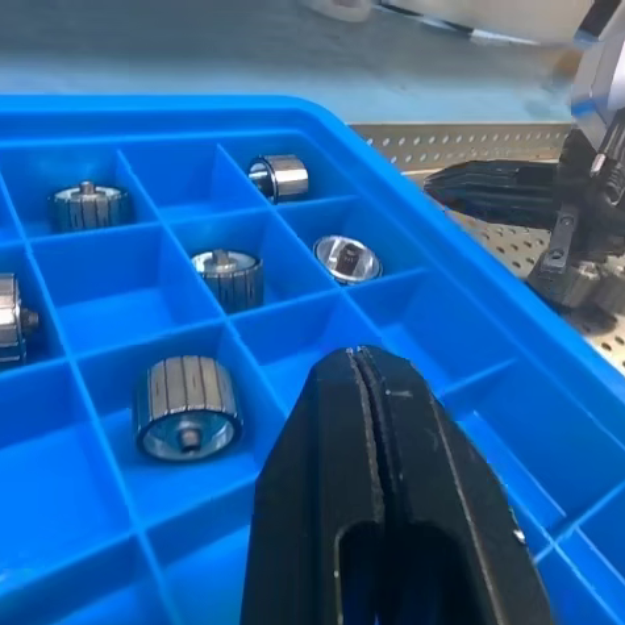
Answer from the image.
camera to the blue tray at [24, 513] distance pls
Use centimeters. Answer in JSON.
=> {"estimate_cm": 15}
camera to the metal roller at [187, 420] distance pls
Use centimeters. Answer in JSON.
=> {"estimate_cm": 16}
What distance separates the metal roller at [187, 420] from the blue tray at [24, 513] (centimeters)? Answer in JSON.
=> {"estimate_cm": 5}
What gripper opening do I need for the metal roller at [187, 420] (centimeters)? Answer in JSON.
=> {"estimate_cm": 3}
